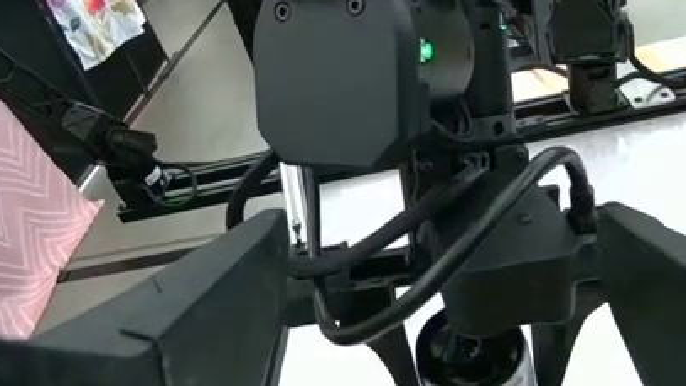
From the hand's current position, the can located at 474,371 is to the right.
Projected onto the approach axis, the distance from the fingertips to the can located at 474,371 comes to 0.103 m.
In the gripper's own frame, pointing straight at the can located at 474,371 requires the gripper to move down.
